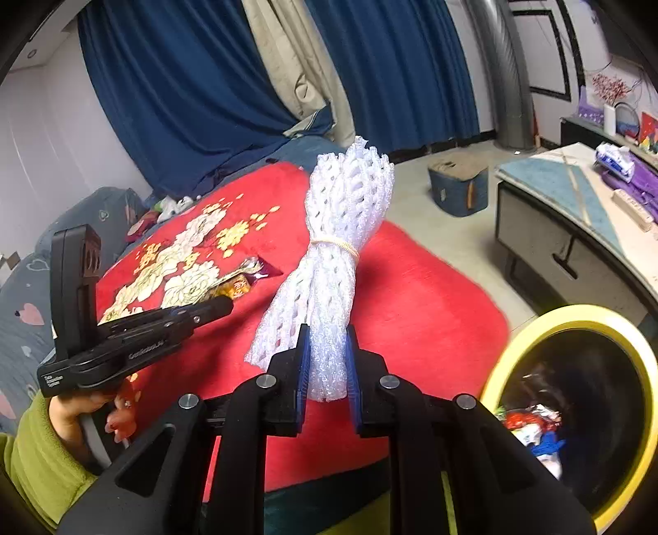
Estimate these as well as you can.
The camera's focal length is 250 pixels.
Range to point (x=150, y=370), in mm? Depth: 230 mm.
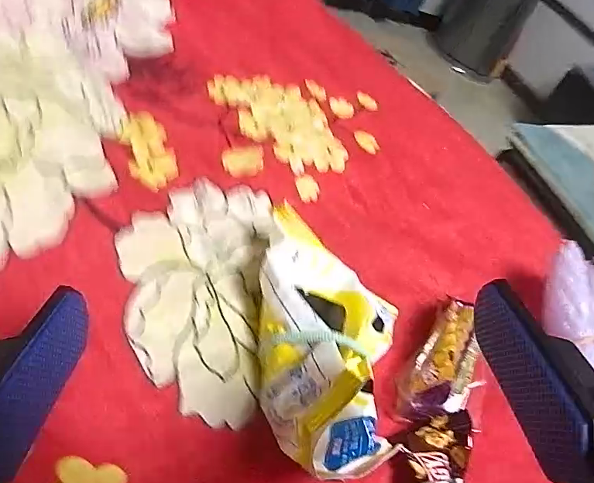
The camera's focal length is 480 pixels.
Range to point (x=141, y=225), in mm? Depth: 185 mm.
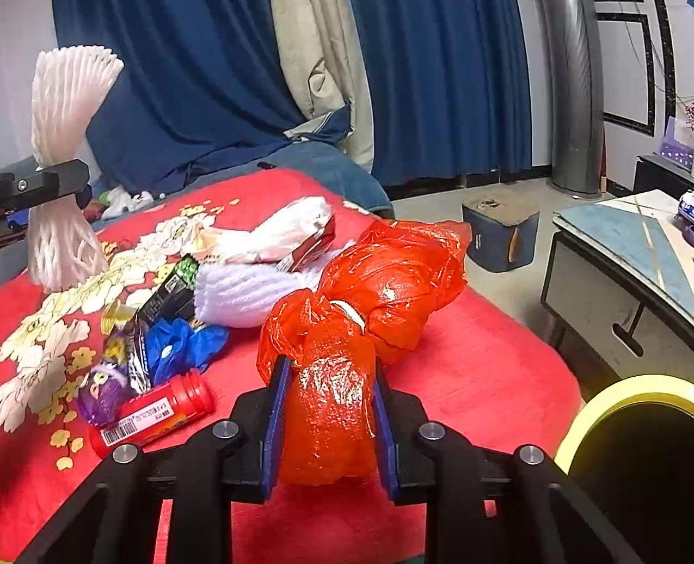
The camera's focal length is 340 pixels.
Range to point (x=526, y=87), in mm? Depth: 1649 mm.
